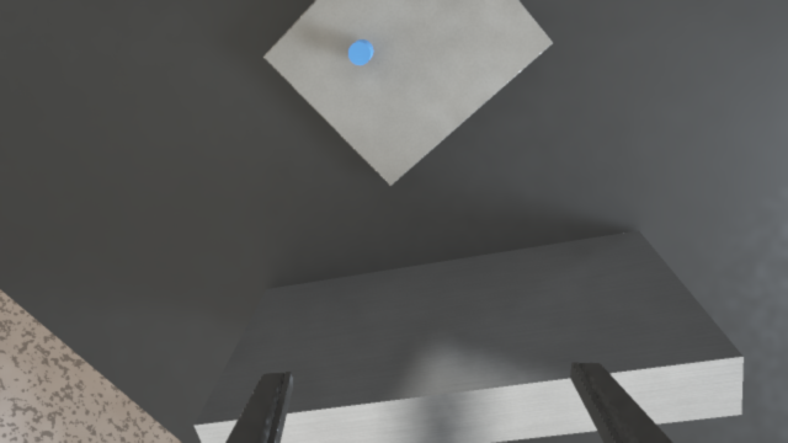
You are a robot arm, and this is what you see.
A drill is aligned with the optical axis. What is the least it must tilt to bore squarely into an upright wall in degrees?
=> Approx. 66 deg
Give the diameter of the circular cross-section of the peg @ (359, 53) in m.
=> Approx. 0.008 m
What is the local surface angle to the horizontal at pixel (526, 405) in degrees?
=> Approx. 0 deg
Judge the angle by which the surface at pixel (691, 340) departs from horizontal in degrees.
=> Approx. 90 deg
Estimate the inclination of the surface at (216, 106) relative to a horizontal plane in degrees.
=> Approx. 0 deg
